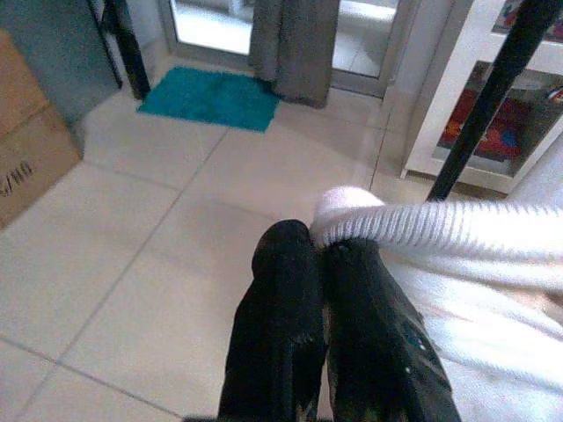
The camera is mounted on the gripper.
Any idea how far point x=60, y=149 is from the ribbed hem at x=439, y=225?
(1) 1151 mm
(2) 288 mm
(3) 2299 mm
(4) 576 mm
1
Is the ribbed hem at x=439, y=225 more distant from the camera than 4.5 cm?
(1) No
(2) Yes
2
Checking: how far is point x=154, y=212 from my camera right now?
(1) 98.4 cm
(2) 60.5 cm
1
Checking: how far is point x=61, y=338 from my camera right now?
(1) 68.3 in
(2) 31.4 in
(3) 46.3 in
2
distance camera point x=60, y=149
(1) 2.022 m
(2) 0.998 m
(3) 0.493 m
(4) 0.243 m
2
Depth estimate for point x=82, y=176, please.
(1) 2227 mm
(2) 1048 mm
2
